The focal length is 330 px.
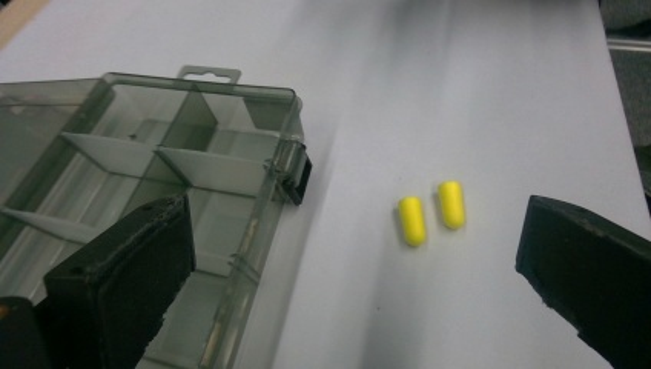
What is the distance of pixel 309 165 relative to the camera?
0.20m

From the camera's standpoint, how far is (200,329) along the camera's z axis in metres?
0.17

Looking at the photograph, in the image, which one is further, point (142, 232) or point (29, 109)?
point (29, 109)

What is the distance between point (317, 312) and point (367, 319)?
2.6 cm

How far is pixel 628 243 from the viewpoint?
0.06 meters

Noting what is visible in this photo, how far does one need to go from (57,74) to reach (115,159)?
0.504 ft

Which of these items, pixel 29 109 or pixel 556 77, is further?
pixel 29 109

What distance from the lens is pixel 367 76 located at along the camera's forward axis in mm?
244

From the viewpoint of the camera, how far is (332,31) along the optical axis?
0.894 ft

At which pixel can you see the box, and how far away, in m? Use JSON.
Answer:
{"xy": [154, 177], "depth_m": 0.178}

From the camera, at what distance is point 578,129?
20.6 centimetres

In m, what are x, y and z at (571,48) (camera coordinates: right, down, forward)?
(0.178, -0.098, 0.239)

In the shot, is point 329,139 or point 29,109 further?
point 29,109

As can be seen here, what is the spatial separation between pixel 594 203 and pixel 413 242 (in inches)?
4.13

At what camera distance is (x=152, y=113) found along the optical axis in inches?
9.13

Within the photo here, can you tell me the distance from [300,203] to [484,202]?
4.14 inches

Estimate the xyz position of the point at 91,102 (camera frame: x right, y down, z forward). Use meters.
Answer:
(-0.146, -0.051, 0.206)

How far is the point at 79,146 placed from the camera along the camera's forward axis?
0.646 feet
